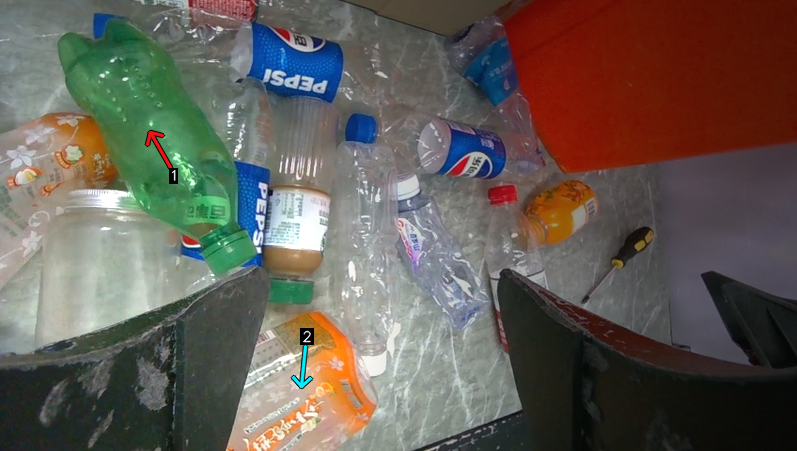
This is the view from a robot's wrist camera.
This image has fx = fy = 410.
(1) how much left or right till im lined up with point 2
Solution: Left 65 mm
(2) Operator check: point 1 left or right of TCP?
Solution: Left
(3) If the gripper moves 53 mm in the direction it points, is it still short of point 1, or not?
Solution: Yes
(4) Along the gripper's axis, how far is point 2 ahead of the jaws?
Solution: Approx. 16 mm
